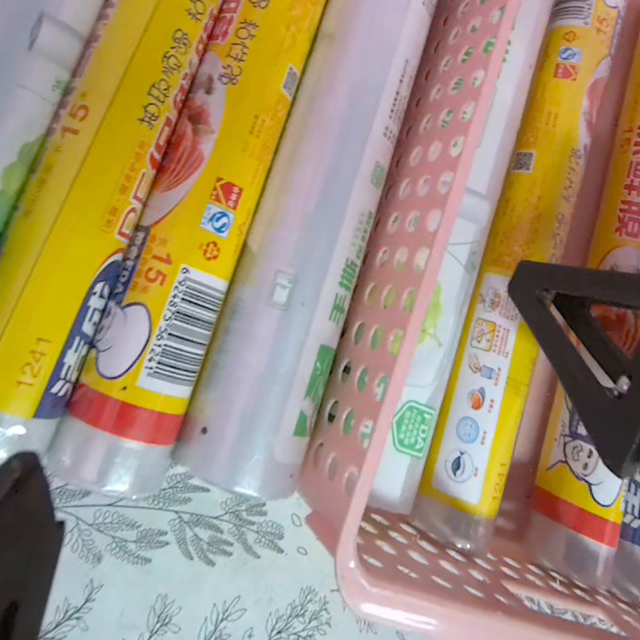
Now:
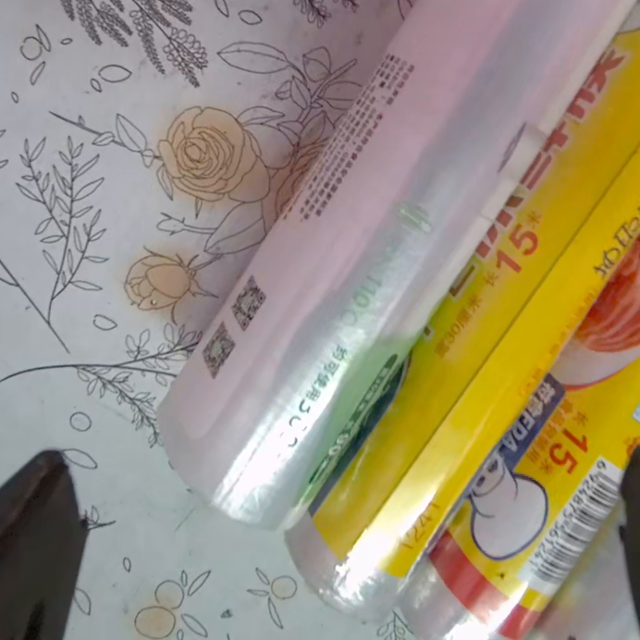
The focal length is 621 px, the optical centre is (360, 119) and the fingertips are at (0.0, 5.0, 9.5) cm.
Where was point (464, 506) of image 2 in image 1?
[87, 350]
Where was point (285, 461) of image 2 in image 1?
out of view
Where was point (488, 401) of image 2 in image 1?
[72, 236]
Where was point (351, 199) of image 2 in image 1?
out of view
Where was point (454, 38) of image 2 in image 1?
out of view
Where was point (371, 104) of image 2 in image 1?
out of view
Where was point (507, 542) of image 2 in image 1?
[124, 361]
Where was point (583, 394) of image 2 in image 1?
[161, 225]
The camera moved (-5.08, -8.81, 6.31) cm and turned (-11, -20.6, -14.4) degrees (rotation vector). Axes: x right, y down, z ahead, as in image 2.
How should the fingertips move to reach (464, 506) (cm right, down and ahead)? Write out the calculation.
In image 1: (87, 350)
Lens distortion: small
Corrected for the turn = (87, 350) rotated by (11, 20.6, 14.4) degrees = (303, 169)
Disparity in y = 169 - 506 = -337 px
Pixels from centre = 169 - 119 = 50 px
Depth = (focal length * move down - pixels from centre * move ahead) / disparity = (621 * (-8.81) - 50 * 6.31) / (-337) = (-5471.01 - 315.5) / (-337) = -5786.51 / (-337) = 17.2 cm
Right of the camera ~ 2.9 cm
Down from the camera ~ 10.0 cm
From the fingertips = (right, down, depth) - fingertips = (2.9, 10.0, 17.2) - (0.0, 5.0, 9.5) = (2.9, 5.0, 7.7) cm
Between the fingers? no
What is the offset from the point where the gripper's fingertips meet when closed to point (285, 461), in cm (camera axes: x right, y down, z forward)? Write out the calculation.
In image 1: out of view, so can't triangulate
Depth ~ 14.7 cm
Right of the camera ~ -1.8 cm
Down from the camera ~ 7.5 cm
From the fingertips = (right, down, depth) - fingertips = (-1.8, 7.5, 14.7) - (0.0, 5.0, 9.5) = (-1.8, 2.5, 5.2) cm
Between the fingers? no
